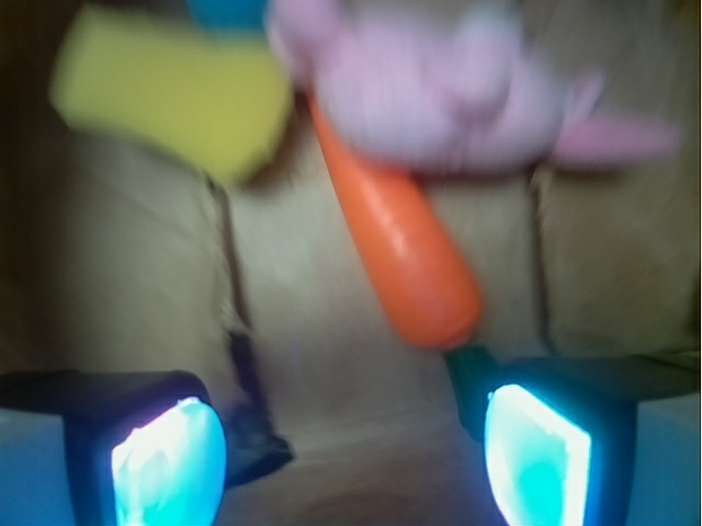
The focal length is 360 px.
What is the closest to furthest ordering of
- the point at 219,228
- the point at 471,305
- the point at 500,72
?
the point at 500,72 < the point at 471,305 < the point at 219,228

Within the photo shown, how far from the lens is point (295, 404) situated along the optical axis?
0.129 meters

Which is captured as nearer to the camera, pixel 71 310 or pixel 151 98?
pixel 151 98

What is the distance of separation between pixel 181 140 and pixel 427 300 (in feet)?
0.256

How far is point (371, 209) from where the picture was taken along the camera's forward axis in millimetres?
104

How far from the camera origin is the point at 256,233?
12.5cm

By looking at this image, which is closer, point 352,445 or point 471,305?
point 471,305

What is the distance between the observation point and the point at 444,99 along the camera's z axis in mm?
74

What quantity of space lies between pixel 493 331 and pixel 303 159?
86 millimetres

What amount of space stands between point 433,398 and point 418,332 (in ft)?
0.110

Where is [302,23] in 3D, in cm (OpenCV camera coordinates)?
(-0.7, -5.1, 7.2)

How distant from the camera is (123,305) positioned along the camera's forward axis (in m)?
0.130

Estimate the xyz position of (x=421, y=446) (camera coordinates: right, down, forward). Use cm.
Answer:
(3.1, 6.3, 12.6)

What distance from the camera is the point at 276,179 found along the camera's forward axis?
4.81 inches

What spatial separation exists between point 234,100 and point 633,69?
125 millimetres

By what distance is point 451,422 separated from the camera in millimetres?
124

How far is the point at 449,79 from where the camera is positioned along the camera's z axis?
0.073 metres

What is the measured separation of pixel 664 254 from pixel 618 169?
33mm

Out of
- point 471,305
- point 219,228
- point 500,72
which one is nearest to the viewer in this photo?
point 500,72

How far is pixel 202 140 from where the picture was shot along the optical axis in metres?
0.092

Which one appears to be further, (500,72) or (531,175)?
(531,175)

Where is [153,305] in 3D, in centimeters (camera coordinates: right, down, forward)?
(-6.5, 1.3, 12.8)

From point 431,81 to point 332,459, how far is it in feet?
0.407
